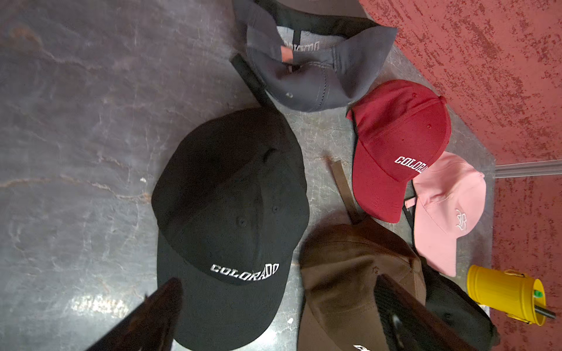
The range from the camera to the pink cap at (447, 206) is 421 mm.
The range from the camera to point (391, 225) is 415 mm.
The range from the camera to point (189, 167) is 199 mm.
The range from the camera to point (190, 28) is 260 mm.
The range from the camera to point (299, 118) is 329 mm.
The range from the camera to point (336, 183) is 353 mm.
